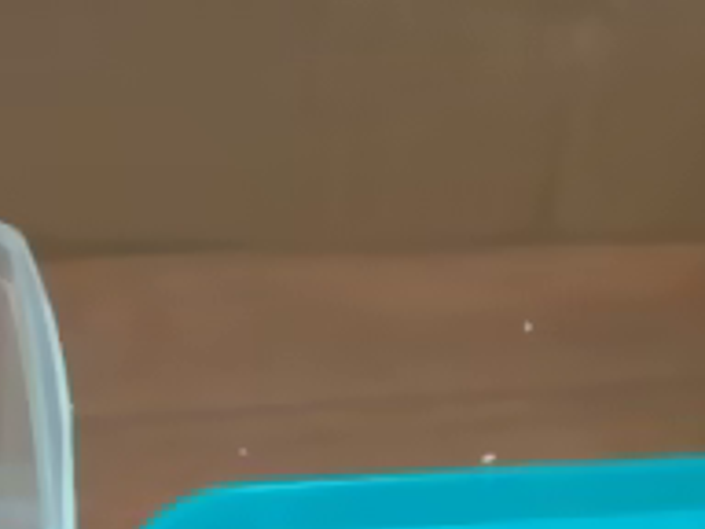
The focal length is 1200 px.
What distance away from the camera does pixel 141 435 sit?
0.460 metres

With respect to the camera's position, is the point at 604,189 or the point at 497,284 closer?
the point at 497,284

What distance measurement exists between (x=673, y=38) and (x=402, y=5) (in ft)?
0.506

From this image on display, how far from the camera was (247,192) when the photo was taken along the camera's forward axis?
0.630 meters

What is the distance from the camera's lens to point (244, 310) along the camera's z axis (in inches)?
22.51

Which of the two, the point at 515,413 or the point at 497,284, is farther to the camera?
the point at 497,284

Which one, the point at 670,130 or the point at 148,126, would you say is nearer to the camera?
the point at 148,126

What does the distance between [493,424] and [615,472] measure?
70mm

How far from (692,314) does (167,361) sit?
0.271 meters

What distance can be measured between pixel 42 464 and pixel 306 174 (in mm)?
391

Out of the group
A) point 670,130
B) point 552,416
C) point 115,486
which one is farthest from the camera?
point 670,130

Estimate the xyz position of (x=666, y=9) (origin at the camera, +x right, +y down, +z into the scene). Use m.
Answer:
(0.163, -0.131, 0.652)

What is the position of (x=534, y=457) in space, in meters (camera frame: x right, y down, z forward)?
(0.071, 0.077, 0.470)

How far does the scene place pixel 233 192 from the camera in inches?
24.72

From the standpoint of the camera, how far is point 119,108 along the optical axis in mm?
594

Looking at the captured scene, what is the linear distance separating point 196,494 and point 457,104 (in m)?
0.313

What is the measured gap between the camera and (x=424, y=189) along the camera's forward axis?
0.656 m

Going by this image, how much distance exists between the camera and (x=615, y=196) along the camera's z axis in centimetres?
69.1

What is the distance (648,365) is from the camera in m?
0.556

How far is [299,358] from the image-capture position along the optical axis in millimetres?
532

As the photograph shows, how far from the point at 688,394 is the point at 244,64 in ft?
0.865

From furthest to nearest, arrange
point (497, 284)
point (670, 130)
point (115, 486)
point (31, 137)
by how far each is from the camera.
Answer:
point (670, 130) → point (497, 284) → point (31, 137) → point (115, 486)

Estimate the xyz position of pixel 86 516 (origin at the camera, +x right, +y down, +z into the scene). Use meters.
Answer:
(-0.094, 0.088, 0.408)
